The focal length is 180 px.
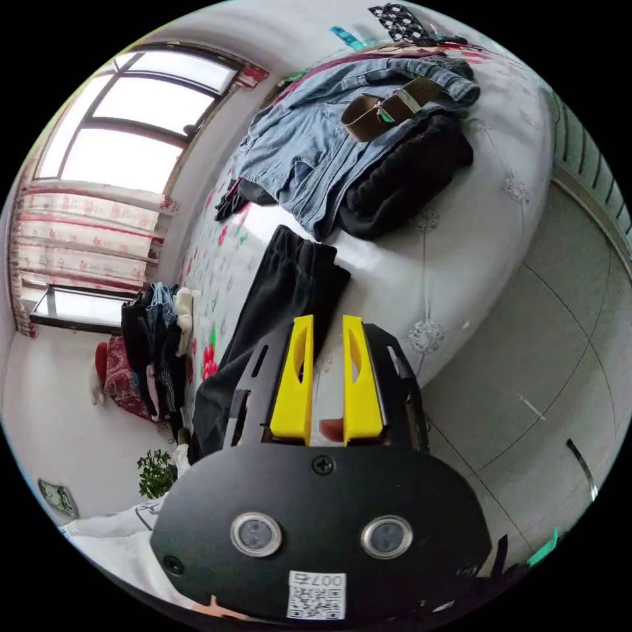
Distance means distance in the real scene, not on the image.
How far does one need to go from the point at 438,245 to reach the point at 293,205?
219mm

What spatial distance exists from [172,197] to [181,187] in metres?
0.114

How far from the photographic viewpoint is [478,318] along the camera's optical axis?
0.414 ft

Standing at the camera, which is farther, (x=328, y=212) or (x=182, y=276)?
(x=182, y=276)

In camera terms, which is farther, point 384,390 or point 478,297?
point 478,297

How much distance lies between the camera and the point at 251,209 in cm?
45.7

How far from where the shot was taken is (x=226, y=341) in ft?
1.428

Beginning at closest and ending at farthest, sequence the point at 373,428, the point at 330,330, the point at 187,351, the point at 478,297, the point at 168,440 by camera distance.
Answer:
the point at 373,428 < the point at 478,297 < the point at 330,330 < the point at 187,351 < the point at 168,440

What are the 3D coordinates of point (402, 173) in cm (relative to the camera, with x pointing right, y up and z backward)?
(7.2, 12.3, -11.4)

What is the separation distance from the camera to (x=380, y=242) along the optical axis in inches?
7.37

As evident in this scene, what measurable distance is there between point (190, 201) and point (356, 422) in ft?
6.512

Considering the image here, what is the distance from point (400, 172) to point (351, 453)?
18.6 centimetres

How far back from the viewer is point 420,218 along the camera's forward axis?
155mm

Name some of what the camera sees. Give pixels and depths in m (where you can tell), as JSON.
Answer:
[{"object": "flowered bed", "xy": [461, 218], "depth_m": 0.127}, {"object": "brown belt", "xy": [382, 108]}]

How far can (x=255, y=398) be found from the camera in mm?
70

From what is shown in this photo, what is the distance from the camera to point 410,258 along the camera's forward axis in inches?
6.47

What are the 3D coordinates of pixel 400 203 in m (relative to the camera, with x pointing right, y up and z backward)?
(0.074, 0.103, -0.132)

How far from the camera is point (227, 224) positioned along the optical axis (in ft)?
1.940
